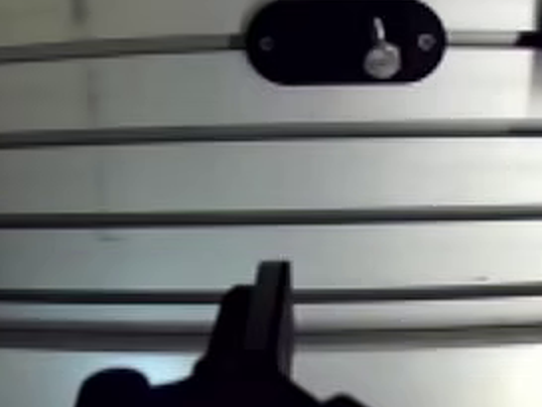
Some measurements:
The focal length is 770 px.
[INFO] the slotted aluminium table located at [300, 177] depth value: 424 millimetres
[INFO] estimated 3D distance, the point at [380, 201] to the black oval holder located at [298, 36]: 104 millimetres
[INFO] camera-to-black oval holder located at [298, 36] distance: 388 millimetres
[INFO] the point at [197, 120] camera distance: 417 millimetres
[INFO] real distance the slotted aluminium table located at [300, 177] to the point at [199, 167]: 57 millimetres
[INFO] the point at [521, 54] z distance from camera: 392 millimetres
